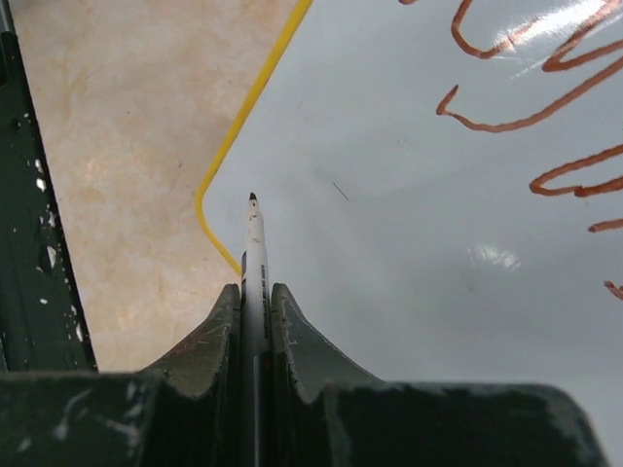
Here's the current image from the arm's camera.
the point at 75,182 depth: 0.33 m
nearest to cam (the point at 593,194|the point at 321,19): the point at 593,194
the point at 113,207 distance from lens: 0.32 m
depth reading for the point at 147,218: 0.32 m
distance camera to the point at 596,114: 0.15 m
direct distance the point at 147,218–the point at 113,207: 0.03 m
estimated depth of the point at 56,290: 0.31 m
